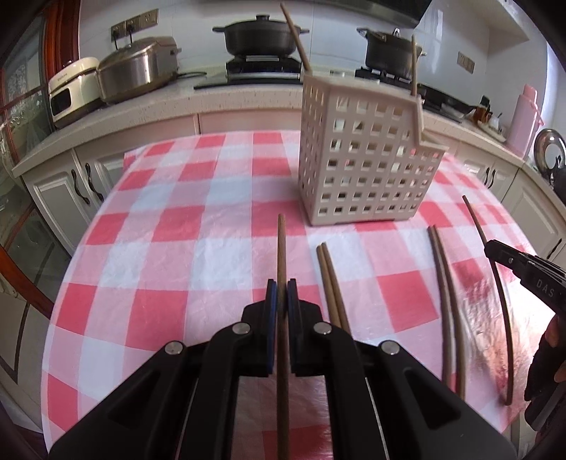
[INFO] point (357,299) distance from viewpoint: 18 cm
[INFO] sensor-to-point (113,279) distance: 17 cm
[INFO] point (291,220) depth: 24 cm
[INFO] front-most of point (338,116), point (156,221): point (338,116)
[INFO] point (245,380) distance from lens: 13 cm
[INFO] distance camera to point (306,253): 21 cm
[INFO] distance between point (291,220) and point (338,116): 13 cm
